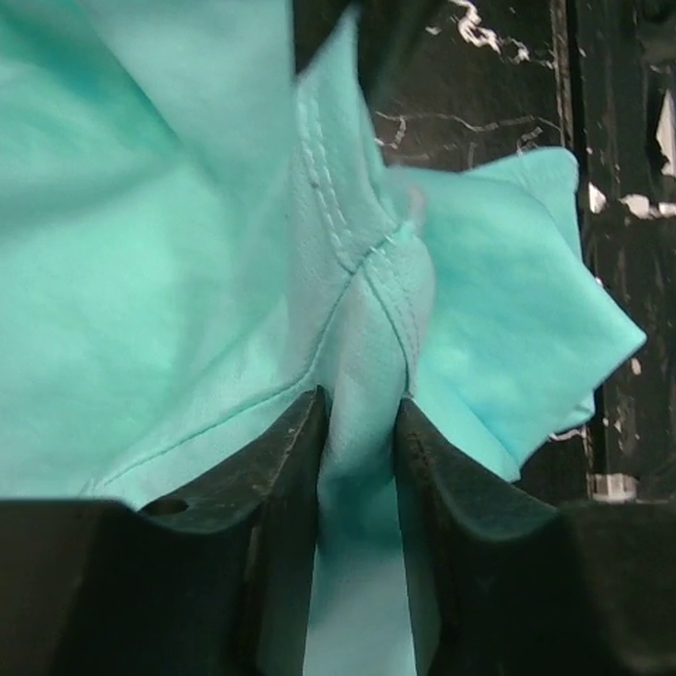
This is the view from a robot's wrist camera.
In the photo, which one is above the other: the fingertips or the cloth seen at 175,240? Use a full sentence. In the photo, the cloth seen at 175,240 is above the fingertips.
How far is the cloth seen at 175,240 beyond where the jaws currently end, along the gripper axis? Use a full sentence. Measured along the approach axis, the fingertips are short of the cloth seen at 175,240 by 65mm.
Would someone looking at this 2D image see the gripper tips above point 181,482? Yes.
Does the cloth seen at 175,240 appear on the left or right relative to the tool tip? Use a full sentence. In the photo, the cloth seen at 175,240 is found to the left of the gripper.
